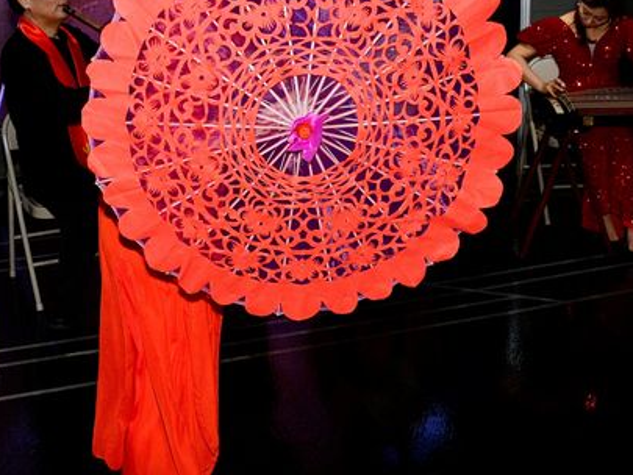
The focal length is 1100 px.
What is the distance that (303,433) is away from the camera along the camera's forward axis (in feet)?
11.0

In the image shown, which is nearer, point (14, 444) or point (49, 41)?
point (14, 444)

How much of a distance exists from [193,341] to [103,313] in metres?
0.22

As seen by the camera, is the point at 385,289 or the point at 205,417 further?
the point at 205,417

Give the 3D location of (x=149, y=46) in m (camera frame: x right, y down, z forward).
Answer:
(-0.29, -0.33, 1.88)

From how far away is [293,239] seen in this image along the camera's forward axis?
1994 mm

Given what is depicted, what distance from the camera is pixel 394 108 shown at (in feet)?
6.49

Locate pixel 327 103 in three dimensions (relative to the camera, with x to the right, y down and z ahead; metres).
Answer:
(0.02, -0.24, 1.94)

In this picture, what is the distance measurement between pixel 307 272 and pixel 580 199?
379 cm

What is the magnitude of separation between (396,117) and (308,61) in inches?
7.6

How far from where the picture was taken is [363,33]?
1928 millimetres

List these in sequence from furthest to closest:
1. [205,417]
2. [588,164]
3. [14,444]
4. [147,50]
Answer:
[588,164] → [14,444] → [205,417] → [147,50]

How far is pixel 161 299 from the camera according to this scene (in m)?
2.33

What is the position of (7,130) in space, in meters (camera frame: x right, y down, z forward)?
(-1.33, -0.46, 4.62)

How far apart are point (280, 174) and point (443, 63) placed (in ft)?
1.17

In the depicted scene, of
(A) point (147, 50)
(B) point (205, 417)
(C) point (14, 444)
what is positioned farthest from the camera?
(C) point (14, 444)

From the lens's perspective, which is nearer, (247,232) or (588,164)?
(247,232)

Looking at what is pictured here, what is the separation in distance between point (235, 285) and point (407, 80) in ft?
1.57

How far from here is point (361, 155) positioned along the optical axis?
1984 millimetres

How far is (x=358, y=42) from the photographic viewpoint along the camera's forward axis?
6.34 feet

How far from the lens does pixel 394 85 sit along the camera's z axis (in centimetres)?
196

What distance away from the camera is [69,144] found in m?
3.98

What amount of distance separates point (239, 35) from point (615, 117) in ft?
10.3
